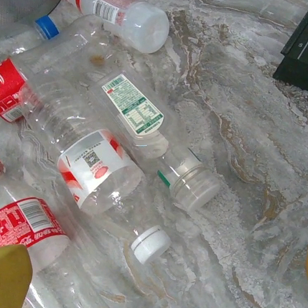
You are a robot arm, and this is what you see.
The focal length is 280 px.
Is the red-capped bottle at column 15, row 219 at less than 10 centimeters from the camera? no
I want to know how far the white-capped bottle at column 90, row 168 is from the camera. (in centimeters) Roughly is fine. 25 centimeters
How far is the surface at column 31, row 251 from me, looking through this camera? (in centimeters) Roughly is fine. 23 centimeters
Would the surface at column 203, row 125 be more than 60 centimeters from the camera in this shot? no
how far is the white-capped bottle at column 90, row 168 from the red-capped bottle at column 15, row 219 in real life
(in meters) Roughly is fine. 0.07 meters
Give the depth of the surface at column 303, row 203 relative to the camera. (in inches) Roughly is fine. 10 inches
